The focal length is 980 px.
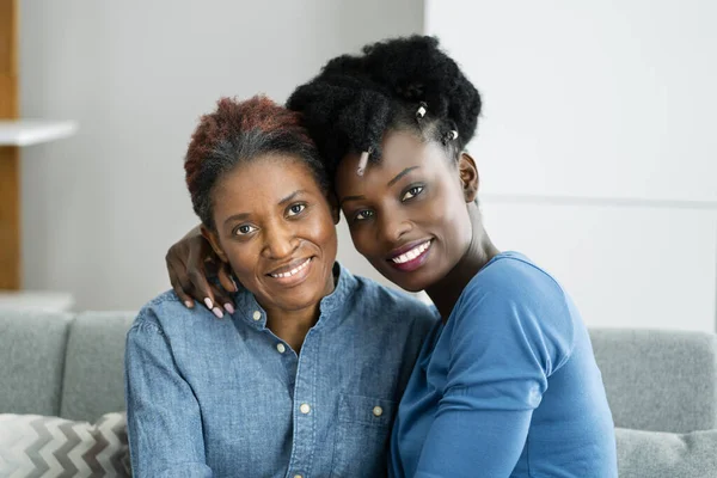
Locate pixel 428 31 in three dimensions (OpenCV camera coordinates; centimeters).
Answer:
(18, -54, 253)

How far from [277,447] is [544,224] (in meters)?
1.25

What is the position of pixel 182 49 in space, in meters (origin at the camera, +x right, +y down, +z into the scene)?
(-0.56, -0.60, 3.10)

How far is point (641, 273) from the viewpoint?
8.58 feet

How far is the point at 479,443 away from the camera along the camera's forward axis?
51.1 inches

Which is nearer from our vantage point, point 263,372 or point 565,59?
point 263,372

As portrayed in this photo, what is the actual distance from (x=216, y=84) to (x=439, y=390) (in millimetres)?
1871

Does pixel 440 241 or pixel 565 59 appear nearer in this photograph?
pixel 440 241

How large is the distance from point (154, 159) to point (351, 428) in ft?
5.74

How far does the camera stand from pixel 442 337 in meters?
1.50

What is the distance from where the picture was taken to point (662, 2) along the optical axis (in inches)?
98.8

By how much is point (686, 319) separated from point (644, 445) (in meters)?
0.95

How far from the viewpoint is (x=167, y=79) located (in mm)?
3119

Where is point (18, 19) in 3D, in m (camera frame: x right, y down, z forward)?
(-1.04, -0.67, 2.99)

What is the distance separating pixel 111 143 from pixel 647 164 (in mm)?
1666

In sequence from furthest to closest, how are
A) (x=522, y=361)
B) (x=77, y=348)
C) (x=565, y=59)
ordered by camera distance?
(x=565, y=59)
(x=77, y=348)
(x=522, y=361)

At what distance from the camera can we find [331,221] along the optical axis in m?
1.55

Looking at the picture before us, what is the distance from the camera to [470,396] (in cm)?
131

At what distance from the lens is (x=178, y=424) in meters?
1.51

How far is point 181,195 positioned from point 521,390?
81.4 inches

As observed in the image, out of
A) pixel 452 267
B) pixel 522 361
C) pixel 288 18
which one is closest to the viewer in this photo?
pixel 522 361

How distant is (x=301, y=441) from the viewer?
63.1 inches
